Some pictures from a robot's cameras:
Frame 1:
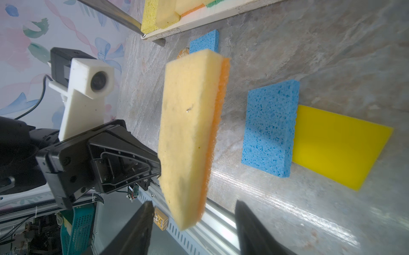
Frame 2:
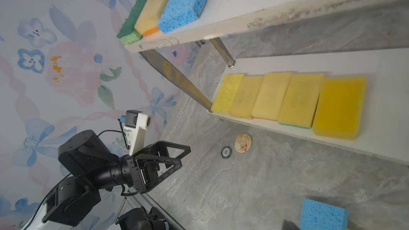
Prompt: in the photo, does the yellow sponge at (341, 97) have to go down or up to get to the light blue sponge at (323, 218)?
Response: Down.

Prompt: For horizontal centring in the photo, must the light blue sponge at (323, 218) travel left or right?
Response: Left.

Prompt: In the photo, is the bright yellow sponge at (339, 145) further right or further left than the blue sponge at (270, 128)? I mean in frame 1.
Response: Right.

